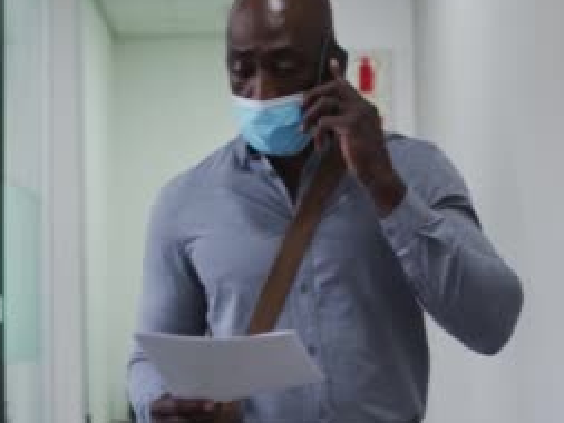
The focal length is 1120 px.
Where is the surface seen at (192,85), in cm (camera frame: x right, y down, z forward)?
(-50, -71, 639)

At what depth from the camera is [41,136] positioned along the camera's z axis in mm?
4114

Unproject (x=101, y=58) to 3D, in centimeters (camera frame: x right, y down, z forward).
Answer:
(-91, -77, 570)

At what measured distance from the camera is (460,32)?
324 centimetres

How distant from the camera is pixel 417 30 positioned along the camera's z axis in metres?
4.19

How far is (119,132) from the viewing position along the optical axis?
6.34m

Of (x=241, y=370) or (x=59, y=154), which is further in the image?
(x=59, y=154)

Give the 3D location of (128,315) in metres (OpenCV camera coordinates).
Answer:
(-0.85, 0.58, 6.27)

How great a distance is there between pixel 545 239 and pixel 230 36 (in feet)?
3.25

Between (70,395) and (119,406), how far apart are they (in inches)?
83.2

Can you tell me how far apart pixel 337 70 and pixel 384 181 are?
20 centimetres

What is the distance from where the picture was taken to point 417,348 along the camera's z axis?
1418 mm

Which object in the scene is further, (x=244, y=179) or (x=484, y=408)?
(x=484, y=408)

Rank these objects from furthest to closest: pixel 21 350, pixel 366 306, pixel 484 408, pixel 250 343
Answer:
1. pixel 21 350
2. pixel 484 408
3. pixel 366 306
4. pixel 250 343

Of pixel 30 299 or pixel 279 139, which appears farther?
pixel 30 299

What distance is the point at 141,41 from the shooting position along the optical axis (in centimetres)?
642

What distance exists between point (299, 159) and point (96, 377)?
4.52 metres

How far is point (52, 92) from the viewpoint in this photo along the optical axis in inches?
165

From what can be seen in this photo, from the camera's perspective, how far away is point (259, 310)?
1.37m

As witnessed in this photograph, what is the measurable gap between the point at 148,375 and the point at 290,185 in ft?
1.02

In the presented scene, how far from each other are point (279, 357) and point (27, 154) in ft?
9.74

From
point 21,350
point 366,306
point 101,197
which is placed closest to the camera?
point 366,306

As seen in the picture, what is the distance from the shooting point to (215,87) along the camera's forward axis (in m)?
6.41
